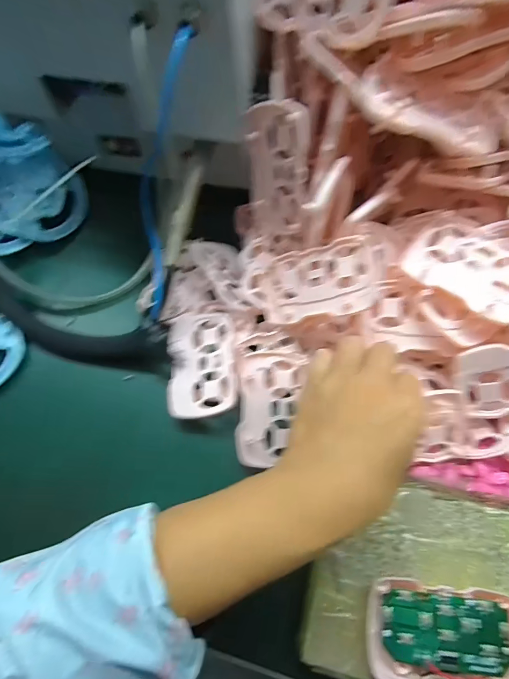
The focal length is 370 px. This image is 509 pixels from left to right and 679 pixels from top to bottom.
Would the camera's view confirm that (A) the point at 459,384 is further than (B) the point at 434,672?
Yes

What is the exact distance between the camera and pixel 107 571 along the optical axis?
0.494ft

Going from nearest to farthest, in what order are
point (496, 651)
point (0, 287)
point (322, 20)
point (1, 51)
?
point (496, 651)
point (322, 20)
point (1, 51)
point (0, 287)

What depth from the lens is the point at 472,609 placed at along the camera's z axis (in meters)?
0.200

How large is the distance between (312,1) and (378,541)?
1.140 ft

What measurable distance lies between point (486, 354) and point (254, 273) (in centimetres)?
18.5

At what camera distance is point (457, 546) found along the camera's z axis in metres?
0.230

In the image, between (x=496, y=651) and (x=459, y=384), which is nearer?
(x=496, y=651)

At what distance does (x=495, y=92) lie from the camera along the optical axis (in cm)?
27.4

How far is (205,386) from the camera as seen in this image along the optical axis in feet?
0.974

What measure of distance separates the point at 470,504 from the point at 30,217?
46.3 centimetres

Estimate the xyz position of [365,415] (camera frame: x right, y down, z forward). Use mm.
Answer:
(61, 43, 198)

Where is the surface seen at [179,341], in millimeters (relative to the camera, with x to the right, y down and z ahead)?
(-64, 4, 317)

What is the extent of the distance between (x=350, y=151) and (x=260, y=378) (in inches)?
8.53

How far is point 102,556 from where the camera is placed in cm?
15.7

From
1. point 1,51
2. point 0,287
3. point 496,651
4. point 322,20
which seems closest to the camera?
point 496,651

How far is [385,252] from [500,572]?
23.5cm

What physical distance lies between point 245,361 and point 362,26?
22.3 cm

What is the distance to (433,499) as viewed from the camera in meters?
0.243

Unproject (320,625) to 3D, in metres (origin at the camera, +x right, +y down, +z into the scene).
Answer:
(0.042, 0.182, 0.214)

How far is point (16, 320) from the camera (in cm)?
35.6

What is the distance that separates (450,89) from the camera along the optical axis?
0.863 feet

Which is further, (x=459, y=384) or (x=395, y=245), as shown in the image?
(x=395, y=245)
